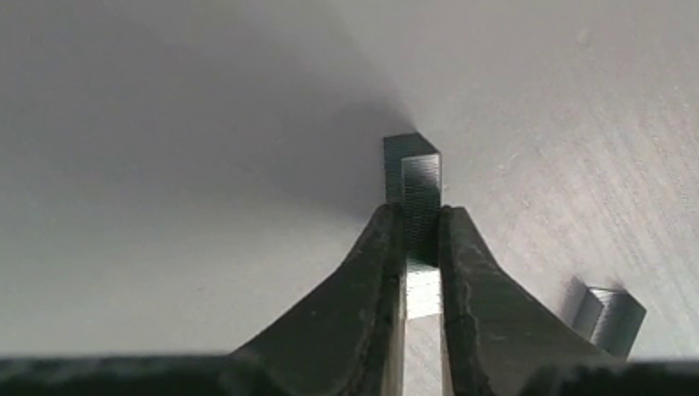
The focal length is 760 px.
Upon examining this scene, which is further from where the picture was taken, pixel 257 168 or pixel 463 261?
pixel 257 168

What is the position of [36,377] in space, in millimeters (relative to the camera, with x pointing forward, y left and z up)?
(36, 14, -8)

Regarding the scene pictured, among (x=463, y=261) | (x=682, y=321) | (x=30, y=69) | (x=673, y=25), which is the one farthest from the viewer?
(x=682, y=321)

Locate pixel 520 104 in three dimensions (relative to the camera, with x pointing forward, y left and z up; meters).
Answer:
(0.153, -0.035, 0.019)

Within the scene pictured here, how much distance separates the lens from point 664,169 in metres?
0.17

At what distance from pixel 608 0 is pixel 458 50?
3.3 cm

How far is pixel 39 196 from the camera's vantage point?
0.463 feet

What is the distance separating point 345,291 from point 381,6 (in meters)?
0.06

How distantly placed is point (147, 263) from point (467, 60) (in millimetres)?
73

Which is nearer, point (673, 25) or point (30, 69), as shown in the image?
point (30, 69)

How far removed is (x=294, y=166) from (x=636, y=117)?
7.5 cm

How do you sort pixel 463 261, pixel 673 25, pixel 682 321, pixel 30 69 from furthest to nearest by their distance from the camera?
1. pixel 682 321
2. pixel 673 25
3. pixel 30 69
4. pixel 463 261

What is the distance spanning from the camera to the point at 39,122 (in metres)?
0.14

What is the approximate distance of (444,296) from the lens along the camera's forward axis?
0.11 meters

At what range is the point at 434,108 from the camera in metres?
0.15

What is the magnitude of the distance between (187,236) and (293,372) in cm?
8.0

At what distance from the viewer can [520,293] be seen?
0.10 metres

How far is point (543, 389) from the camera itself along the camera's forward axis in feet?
0.13

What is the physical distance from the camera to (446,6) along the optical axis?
0.14m

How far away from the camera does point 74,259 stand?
5.80 inches

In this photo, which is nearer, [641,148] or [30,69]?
[30,69]

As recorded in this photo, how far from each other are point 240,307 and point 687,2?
0.11m

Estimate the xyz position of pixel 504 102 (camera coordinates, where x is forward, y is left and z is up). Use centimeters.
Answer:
(15.2, -3.2, 1.9)
